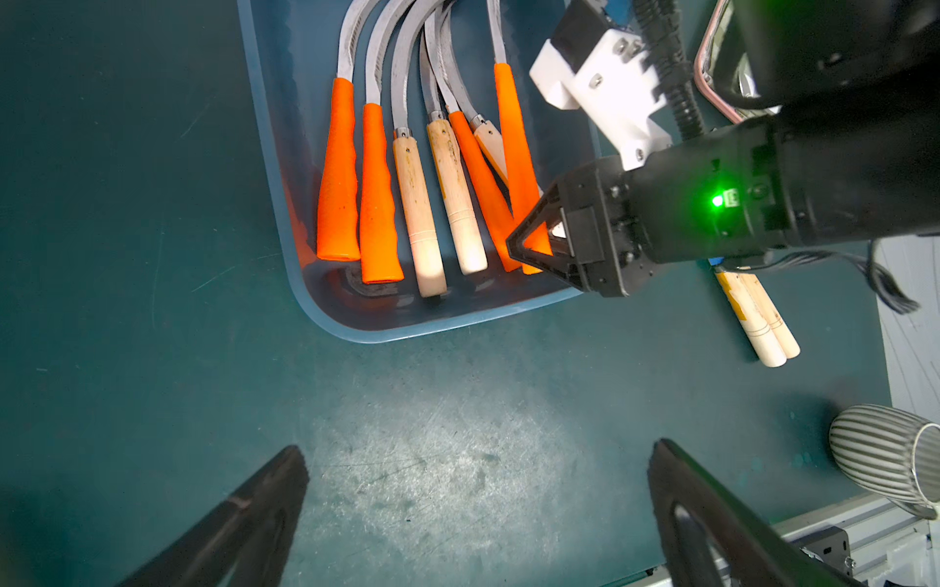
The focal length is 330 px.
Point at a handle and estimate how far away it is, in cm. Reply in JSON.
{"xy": [416, 204], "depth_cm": 27.7}
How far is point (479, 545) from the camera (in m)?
0.297
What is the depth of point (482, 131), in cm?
30.4
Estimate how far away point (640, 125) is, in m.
0.172
